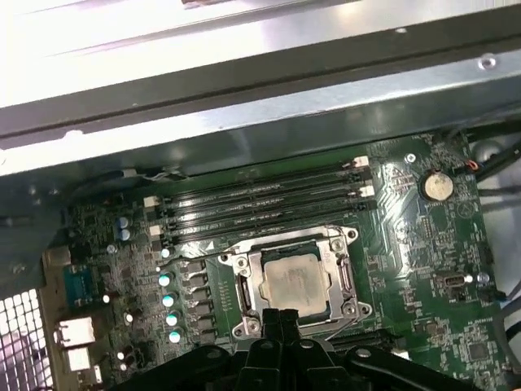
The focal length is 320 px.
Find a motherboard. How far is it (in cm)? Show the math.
Location: (362, 238)
Edges: (70, 309), (491, 258)
Size in pixels = sqrt((491 - 70)**2 + (309 - 258)**2) = 424 px
Physical size ~ 30.2 cm
Depth = focal length * physical size / size in pixels = 320 * 30.2 / 424 = 22.8 cm
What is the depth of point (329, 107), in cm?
8.8
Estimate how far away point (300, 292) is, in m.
0.227
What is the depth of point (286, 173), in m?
0.234
